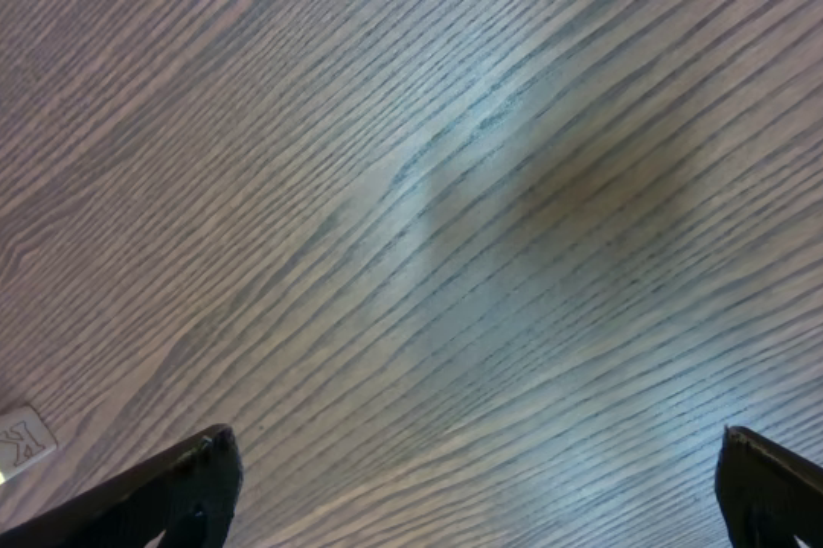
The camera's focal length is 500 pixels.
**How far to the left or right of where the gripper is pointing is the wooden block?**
250 millimetres to the left

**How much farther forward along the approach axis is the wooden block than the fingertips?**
134 millimetres

